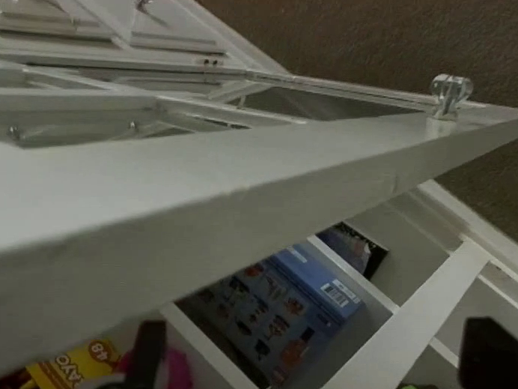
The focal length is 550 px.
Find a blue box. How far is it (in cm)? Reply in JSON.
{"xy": [281, 305], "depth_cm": 65.4}
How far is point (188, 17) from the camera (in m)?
1.044
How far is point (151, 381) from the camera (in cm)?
12.6
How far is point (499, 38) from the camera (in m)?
0.848
